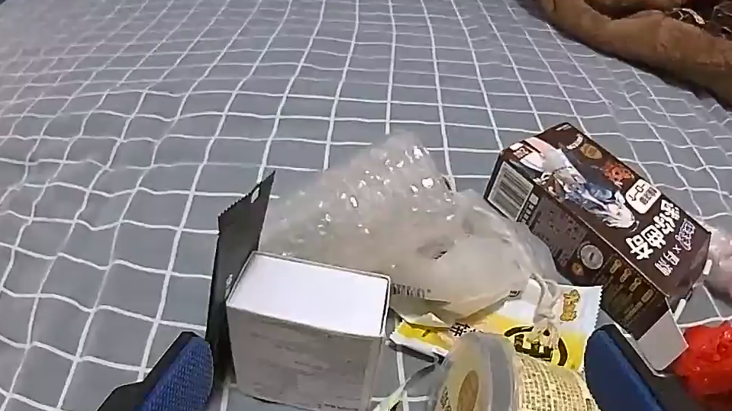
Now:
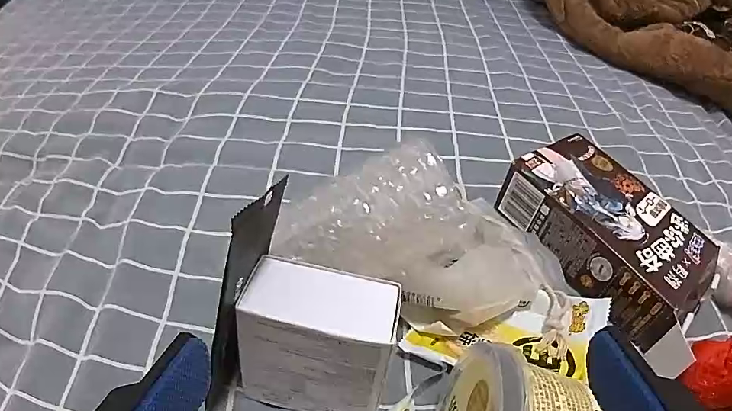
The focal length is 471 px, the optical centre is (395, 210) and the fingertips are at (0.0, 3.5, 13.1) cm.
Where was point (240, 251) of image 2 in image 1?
[229, 248]
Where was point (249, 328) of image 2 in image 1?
[241, 324]
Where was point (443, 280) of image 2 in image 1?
[433, 272]
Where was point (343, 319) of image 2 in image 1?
[333, 313]
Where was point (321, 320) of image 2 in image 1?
[311, 315]
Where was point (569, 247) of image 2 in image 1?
[558, 236]
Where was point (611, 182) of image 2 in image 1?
[600, 170]
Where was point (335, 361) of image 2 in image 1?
[326, 355]
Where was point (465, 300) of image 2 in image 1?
[456, 291]
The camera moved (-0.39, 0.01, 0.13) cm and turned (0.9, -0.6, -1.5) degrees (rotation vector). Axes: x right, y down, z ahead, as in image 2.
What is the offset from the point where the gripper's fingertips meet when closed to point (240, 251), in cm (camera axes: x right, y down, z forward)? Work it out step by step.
Same point in image 1: (229, 248)
Lens distortion: small
With the camera's turn undone = (229, 248) rotated by (-0.9, 0.6, 1.5) degrees = (233, 251)
Parallax in x = 233 - 240 = -7 px, too small to triangulate
Estimated depth ≈ 18.7 cm
Right of the camera ≈ -6.4 cm
Down from the camera ≈ 1.7 cm
From the fingertips = (right, down, depth) - fingertips = (-6.4, 1.7, 18.7) - (0.0, 3.5, 13.1) = (-6.4, -1.8, 5.6) cm
If I closed now, would that point be between the fingertips? no
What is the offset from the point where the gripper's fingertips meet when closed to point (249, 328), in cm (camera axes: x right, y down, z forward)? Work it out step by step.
Same point in image 1: (241, 324)
Lens distortion: small
With the camera's turn undone = (241, 324) rotated by (-0.9, 0.6, 1.5) degrees = (243, 327)
Parallax in x = 243 - 249 = -6 px, too small to triangulate
Estimated depth ≈ 19.6 cm
Right of the camera ≈ -6.4 cm
Down from the camera ≈ 5.2 cm
From the fingertips = (right, down, depth) - fingertips = (-6.4, 5.2, 19.6) - (0.0, 3.5, 13.1) = (-6.4, 1.7, 6.5) cm
If I closed now, would that point be between the fingertips? no
